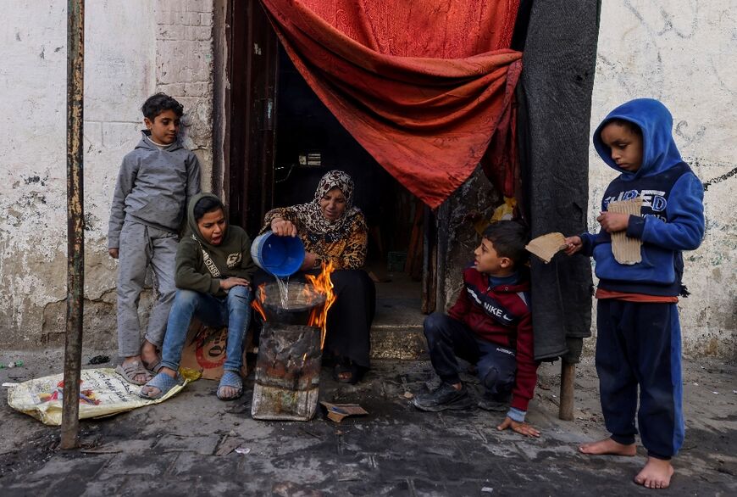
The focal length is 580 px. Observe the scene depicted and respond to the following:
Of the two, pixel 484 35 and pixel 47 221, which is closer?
pixel 484 35

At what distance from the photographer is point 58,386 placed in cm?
350

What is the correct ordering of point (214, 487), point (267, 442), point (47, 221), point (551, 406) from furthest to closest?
point (47, 221) > point (551, 406) > point (267, 442) > point (214, 487)

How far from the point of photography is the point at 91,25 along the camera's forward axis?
4195mm

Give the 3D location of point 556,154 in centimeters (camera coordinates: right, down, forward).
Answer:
(105, -52, 319)

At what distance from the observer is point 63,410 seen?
283 centimetres

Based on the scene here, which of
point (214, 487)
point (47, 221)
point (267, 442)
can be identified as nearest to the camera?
point (214, 487)

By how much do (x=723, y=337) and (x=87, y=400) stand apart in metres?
4.70

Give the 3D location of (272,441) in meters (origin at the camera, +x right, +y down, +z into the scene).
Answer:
(-0.50, 1.00, 2.99)

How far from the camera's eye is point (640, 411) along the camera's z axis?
8.99 ft

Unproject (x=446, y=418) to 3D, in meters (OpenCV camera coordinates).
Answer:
(0.46, 1.00, 3.38)

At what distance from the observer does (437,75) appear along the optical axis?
3.14 m

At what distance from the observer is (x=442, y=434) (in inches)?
124

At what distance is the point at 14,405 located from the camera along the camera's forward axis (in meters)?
3.21

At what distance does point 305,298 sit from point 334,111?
46.6 inches

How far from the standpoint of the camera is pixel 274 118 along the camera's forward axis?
175 inches

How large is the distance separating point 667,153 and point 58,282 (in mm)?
4197

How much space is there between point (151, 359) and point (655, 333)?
3.16 metres

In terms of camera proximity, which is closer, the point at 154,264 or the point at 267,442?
the point at 267,442

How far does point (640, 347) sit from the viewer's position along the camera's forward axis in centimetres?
274

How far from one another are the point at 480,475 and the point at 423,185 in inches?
58.8

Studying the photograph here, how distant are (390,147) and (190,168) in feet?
5.47
